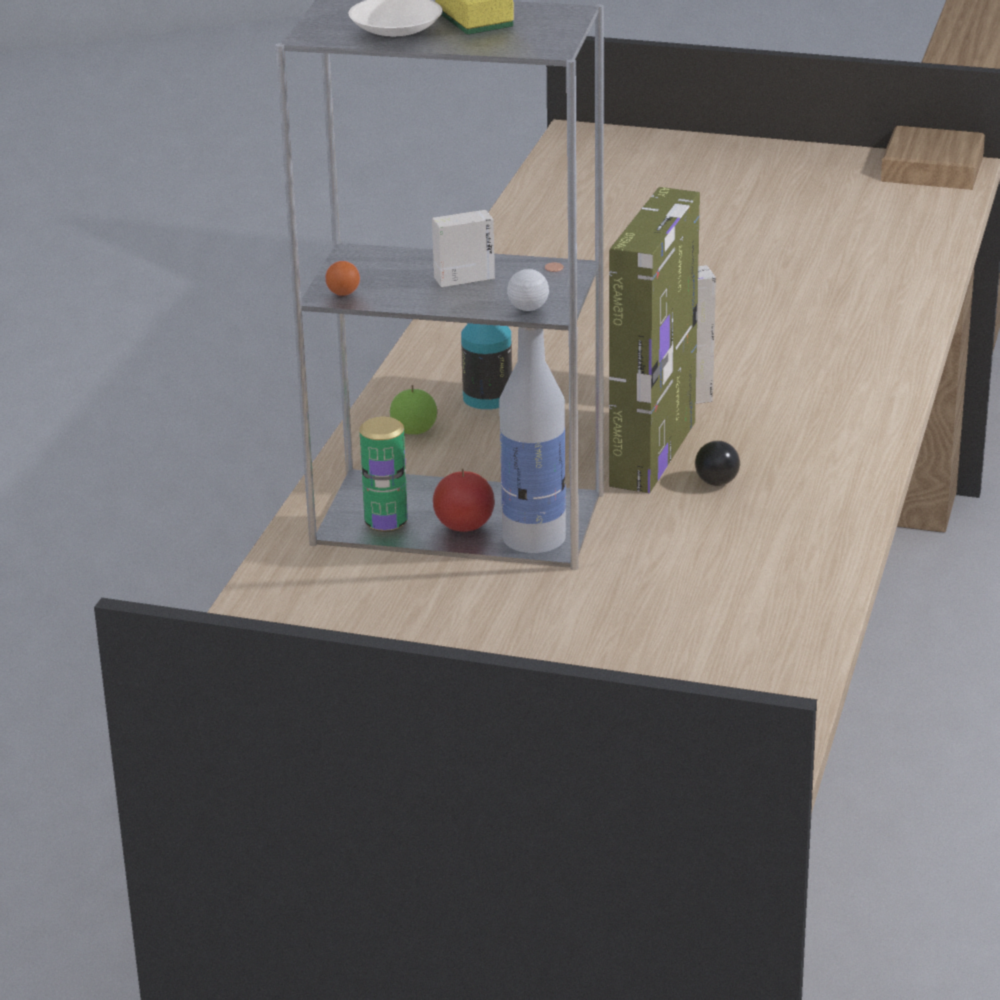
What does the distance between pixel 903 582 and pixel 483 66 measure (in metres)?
2.469

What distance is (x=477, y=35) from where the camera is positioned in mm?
2795

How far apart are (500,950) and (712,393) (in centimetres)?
92.8

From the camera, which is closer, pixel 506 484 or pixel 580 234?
pixel 506 484

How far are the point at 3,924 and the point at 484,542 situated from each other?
3.009ft

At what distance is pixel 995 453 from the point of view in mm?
4523

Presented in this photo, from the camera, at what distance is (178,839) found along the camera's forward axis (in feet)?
9.227

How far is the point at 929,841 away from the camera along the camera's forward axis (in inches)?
140.90

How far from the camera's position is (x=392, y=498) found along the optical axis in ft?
10.123

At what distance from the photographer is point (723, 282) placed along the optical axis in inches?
146.02

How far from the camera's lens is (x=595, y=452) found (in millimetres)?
3283

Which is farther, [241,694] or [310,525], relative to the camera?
[310,525]

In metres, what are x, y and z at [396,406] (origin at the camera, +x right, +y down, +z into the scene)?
(-0.133, -0.120, 3.307)

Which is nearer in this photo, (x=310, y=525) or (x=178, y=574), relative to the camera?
(x=310, y=525)

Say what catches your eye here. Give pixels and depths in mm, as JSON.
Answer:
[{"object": "bottle", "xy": [485, 364], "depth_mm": 3355}, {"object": "ball", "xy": [342, 278], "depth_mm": 2935}]

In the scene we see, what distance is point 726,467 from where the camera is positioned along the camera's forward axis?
316.9 cm

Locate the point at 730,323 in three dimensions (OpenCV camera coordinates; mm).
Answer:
(323, -247, 3594)

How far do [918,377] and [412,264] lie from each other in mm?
790
